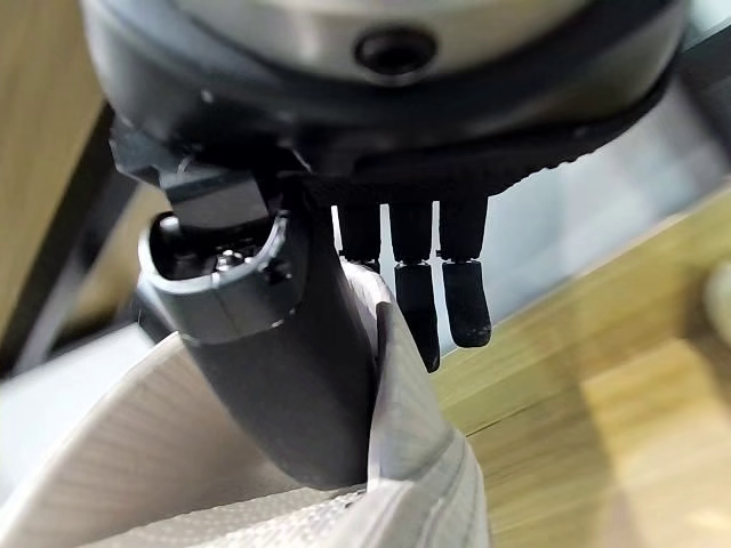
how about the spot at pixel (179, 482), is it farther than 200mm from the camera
nope
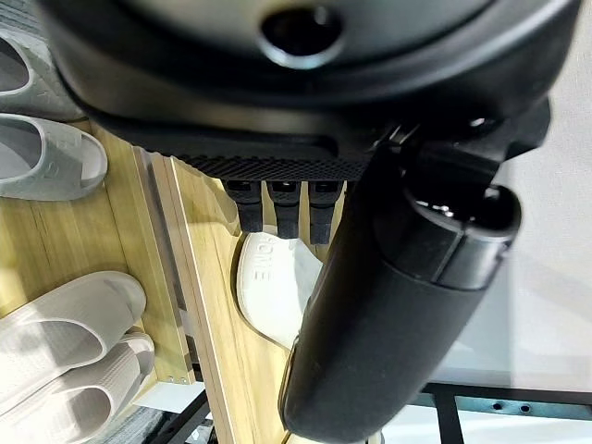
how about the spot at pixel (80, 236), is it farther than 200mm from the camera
yep
